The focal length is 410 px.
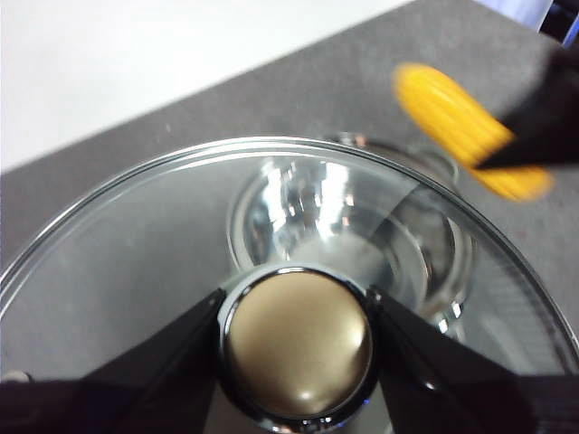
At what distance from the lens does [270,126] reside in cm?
67.3

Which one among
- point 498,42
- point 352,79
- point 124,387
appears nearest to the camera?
point 124,387

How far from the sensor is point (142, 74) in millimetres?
644

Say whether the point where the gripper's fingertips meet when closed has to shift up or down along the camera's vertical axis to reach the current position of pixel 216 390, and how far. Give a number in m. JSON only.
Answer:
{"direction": "down", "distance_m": 0.021}

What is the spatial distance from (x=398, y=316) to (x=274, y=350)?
0.108ft

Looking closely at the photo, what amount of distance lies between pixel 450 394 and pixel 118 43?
651mm

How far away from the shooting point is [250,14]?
69.3 centimetres

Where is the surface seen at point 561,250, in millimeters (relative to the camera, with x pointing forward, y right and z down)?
(536, 344, 42)

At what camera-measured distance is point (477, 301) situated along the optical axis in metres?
0.214

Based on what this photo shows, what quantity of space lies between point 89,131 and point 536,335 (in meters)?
0.665

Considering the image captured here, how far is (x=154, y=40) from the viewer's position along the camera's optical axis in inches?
24.39

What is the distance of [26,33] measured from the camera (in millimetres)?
511

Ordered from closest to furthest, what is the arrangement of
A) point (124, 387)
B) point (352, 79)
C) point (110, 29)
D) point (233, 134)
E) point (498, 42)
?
point (124, 387) → point (110, 29) → point (233, 134) → point (352, 79) → point (498, 42)

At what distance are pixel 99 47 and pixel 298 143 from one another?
0.500m

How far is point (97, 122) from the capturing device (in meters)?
0.651

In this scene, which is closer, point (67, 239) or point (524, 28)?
point (67, 239)

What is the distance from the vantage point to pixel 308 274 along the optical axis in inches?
4.45

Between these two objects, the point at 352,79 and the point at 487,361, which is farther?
the point at 352,79

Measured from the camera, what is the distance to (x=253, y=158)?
21.0 cm

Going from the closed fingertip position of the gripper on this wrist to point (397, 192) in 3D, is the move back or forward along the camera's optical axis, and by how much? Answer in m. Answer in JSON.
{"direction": "forward", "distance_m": 0.082}

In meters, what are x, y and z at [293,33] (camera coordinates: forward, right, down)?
(0.779, -0.005, -0.348)

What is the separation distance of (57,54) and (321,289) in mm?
596

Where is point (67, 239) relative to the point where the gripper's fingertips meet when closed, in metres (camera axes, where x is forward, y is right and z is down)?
(0.048, -0.100, -0.017)

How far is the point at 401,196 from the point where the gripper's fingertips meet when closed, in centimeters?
10.7

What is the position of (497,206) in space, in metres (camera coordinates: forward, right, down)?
(0.579, 0.282, -0.015)

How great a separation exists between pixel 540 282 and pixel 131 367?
0.172m

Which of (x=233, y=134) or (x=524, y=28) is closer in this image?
(x=233, y=134)
